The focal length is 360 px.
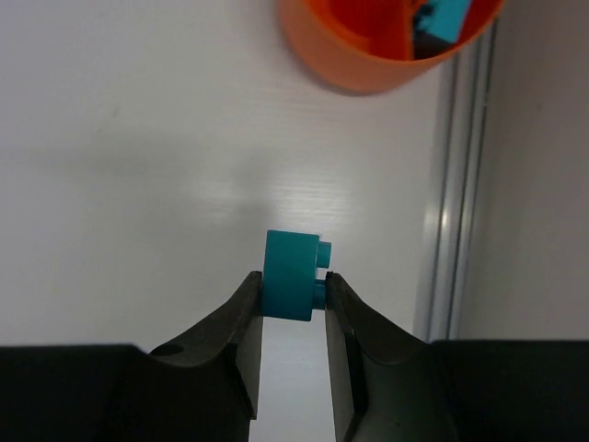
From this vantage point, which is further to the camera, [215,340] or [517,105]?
[517,105]

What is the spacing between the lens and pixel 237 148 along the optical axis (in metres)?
0.300

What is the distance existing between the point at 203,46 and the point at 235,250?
0.168 metres

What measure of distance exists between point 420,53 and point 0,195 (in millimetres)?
333

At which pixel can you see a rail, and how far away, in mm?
[451, 230], 338 mm

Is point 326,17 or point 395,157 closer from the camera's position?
point 326,17

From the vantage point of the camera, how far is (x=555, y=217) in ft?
0.877

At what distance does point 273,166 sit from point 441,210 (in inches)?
6.32

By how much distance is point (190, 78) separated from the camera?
290 mm

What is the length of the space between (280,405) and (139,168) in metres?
0.240

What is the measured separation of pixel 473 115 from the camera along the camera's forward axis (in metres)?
0.334

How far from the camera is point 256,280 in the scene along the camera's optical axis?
0.128 metres

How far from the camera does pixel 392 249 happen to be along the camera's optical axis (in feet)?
1.070

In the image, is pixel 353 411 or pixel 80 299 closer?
pixel 353 411

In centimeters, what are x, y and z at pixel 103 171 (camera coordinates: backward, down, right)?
(-28.8, -4.3, -15.8)

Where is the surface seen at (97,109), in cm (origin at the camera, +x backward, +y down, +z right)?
(-28.3, -9.2, -16.1)

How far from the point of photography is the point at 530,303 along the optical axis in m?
0.285

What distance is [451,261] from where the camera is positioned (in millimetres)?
339

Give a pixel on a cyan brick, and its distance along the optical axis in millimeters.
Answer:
(290, 262), 135 millimeters
